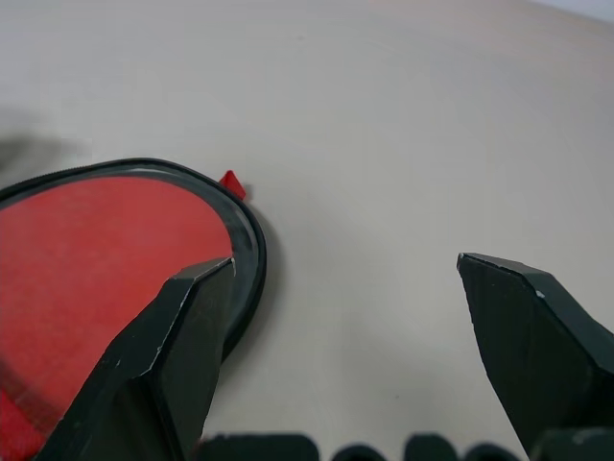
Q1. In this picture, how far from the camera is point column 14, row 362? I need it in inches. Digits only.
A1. 6.5

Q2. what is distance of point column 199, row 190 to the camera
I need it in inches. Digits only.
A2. 9.3

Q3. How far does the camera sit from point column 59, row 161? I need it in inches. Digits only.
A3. 10.6

